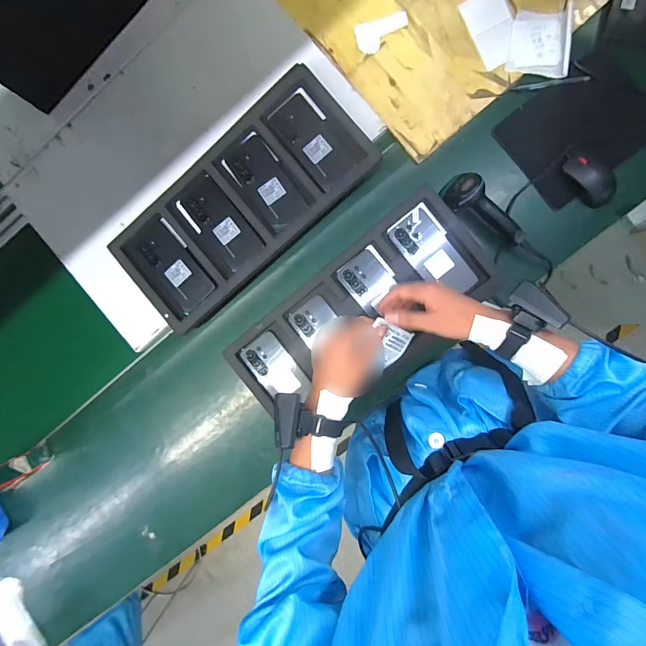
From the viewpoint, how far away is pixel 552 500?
0.921 ft

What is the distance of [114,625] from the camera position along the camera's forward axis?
1.083m

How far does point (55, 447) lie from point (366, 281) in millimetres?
805

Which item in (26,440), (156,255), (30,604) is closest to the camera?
(156,255)

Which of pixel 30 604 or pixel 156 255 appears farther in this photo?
pixel 30 604

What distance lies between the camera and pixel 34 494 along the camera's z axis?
845 mm

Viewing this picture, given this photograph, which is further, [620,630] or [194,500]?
[194,500]

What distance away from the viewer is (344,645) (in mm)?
289

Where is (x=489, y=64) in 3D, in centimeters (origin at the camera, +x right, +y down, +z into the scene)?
(32.2, -49.8, 68.1)

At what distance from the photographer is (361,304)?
0.649 metres

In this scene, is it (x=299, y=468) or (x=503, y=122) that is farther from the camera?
(x=503, y=122)

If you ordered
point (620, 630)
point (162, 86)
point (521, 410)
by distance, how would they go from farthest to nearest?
1. point (162, 86)
2. point (521, 410)
3. point (620, 630)

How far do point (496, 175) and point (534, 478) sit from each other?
602 mm

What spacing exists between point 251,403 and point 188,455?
194mm

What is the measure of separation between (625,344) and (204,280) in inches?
65.89

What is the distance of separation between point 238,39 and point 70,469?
1.016m

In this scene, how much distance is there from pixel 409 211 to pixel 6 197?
0.867 m

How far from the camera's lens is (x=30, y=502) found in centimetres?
84.5

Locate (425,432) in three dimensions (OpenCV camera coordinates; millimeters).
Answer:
(138, 148, 477)

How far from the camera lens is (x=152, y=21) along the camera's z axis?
2.412 ft

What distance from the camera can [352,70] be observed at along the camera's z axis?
704mm

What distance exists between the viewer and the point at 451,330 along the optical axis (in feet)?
1.565

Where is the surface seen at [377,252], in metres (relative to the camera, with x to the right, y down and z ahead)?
(0.099, -0.130, 0.646)
